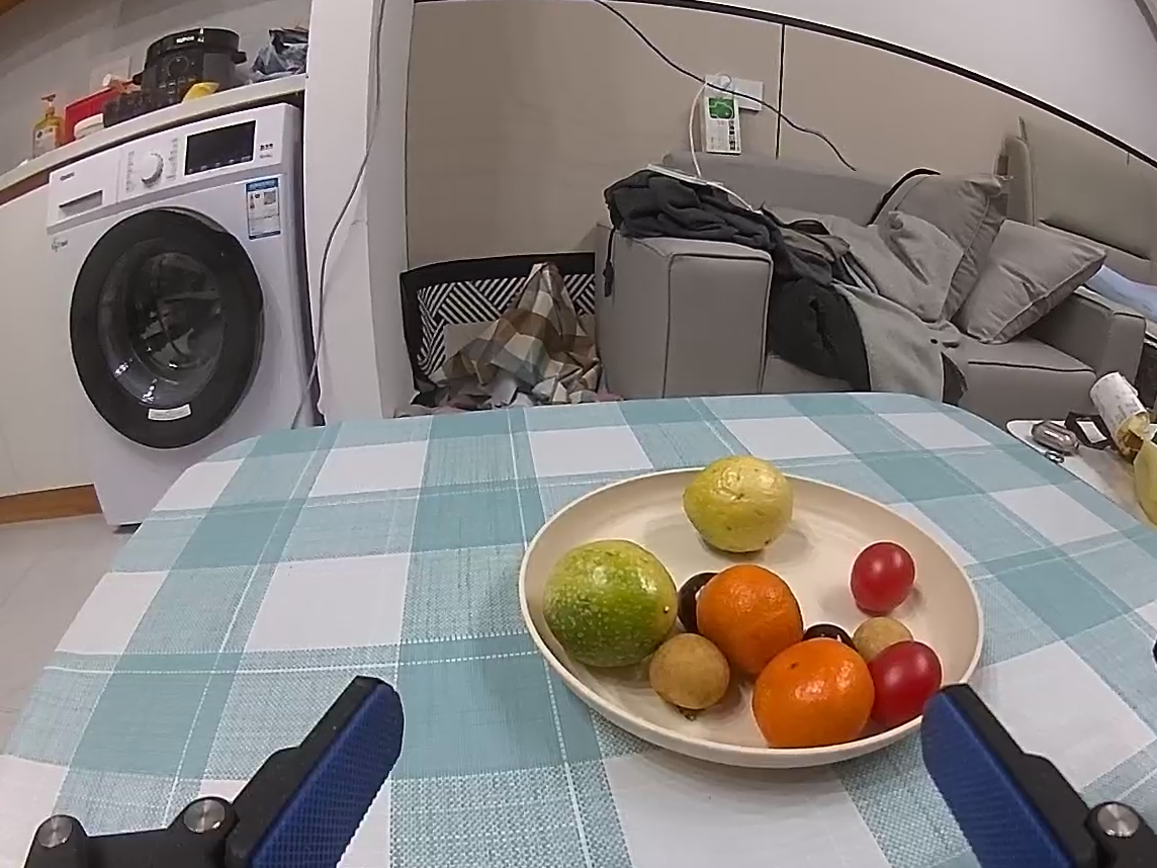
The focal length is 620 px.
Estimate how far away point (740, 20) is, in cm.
137.3
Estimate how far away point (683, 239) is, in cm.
102.2
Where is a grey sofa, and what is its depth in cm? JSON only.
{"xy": [1025, 379], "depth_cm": 121.9}
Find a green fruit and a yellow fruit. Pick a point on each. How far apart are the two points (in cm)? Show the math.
Green fruit: pixel (609, 603), depth ≈ 21.1 cm
Yellow fruit: pixel (737, 502), depth ≈ 28.7 cm
Gap in the image plane ≈ 6.4 cm
Depth gap = 28.7 - 21.1 = 7.6 cm
Straight-line distance = √(gap in the image plane² + depth gap²) = √(6.4² + 7.6²) = 9.9 cm
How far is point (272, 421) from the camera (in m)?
1.047
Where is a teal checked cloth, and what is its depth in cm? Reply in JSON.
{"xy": [433, 577], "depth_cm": 28.7}
